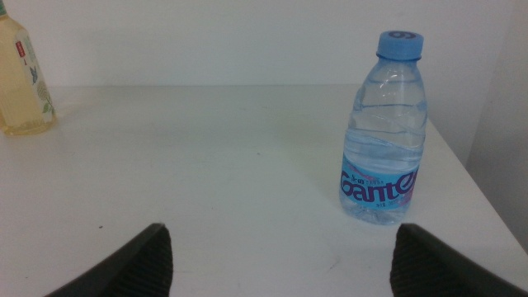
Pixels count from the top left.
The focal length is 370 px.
What distance separates the blue cap at pixel 400,44 from the blue label at pixel 380,190? Give it in inches.
4.7 inches
how big is the bottle at pixel 385,131 lengthwise
Give it in inches.
6.6 inches
How wide is the bottle at pixel 385,131, for grasping purposes? Give it in inches.
2.3 inches
Do you think the blue label at pixel 380,190 or the blue cap is closer to the camera?
The blue cap
